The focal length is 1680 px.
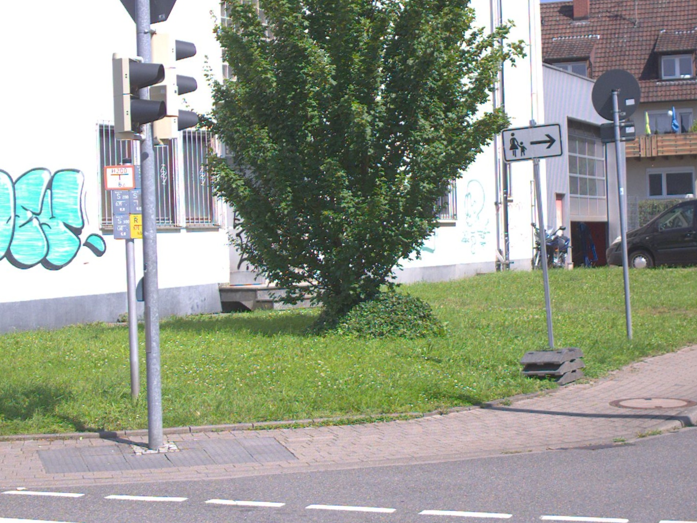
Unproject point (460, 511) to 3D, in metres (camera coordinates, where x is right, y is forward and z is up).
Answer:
(0.68, 10.17, -1.50)

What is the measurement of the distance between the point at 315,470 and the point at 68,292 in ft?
39.6

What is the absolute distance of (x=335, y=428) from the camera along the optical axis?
13361mm

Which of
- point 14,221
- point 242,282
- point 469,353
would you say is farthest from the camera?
point 242,282

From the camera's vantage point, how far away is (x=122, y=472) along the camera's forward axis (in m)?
11.8

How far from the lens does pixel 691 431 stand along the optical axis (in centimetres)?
1375

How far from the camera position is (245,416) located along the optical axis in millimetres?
13623

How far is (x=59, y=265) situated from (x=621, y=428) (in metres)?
11.4

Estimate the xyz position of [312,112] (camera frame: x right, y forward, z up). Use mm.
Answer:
(-408, 19150, 1687)

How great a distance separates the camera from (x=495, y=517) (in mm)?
10010

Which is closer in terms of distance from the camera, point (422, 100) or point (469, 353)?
point (469, 353)

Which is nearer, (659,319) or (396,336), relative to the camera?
(396,336)

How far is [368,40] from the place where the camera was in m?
18.3

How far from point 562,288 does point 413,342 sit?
13313 mm

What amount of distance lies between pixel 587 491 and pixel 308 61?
9191 millimetres

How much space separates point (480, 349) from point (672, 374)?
2.17 metres

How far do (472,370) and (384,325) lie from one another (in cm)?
271

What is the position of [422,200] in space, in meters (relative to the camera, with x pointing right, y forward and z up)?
(0.84, 19.08, 0.69)

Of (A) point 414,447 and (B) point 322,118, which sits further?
(B) point 322,118

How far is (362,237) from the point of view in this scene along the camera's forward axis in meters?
18.9

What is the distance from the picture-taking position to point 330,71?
1829 centimetres

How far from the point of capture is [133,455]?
12496 mm

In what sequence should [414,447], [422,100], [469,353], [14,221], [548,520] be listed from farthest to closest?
[14,221] → [422,100] → [469,353] → [414,447] → [548,520]
